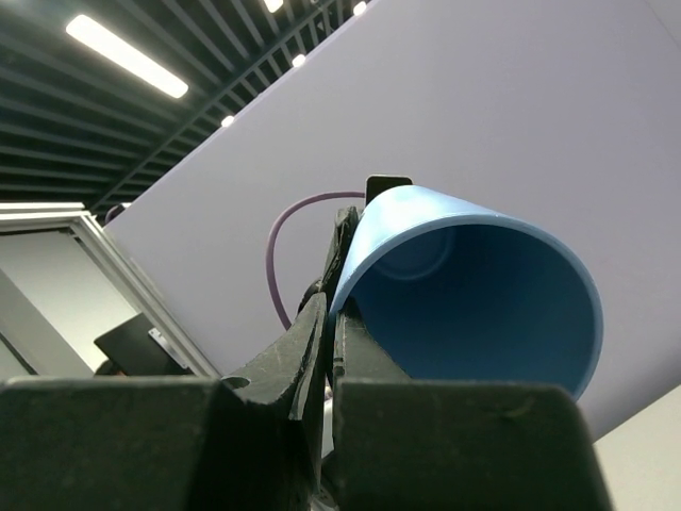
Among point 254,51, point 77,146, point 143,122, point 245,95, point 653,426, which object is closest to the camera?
point 653,426

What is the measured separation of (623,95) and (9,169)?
2.774 metres

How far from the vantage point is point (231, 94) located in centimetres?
321.1

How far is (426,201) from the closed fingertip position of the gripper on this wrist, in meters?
0.051

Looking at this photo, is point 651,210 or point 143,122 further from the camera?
point 143,122

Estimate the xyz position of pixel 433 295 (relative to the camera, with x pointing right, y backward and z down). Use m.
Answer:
(0.044, -0.219, 0.022)

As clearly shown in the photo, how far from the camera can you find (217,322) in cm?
77.9

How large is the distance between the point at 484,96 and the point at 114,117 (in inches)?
97.93

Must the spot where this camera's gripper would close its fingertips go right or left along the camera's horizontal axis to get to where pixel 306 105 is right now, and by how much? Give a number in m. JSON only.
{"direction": "left", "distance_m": 0.070}

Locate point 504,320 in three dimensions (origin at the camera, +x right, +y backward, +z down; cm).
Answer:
(6.2, -16.7, 2.7)

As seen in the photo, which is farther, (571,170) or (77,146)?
(77,146)

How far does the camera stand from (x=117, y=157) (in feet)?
9.456

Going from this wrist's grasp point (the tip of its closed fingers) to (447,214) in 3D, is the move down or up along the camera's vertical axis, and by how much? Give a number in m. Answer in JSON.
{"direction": "up", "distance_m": 0.029}

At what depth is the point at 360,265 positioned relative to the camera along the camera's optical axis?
0.119 meters

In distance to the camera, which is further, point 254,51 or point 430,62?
point 254,51

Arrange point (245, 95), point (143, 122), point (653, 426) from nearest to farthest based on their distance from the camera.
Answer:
point (653, 426), point (143, 122), point (245, 95)

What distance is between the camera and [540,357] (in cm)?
14.5

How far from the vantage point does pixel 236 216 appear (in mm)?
765

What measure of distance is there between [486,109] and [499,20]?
0.152m

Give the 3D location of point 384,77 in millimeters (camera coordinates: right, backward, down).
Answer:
(63, -739, -312)

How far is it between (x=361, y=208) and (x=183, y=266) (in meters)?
0.346

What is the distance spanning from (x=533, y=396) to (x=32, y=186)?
3.126m

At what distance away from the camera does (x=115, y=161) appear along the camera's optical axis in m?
2.899

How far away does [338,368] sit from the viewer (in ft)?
0.277

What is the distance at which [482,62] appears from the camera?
0.731 meters

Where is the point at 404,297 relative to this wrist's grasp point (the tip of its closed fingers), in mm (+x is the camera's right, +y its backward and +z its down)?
(35, -74, 5)

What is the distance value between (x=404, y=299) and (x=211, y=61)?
9.734 ft
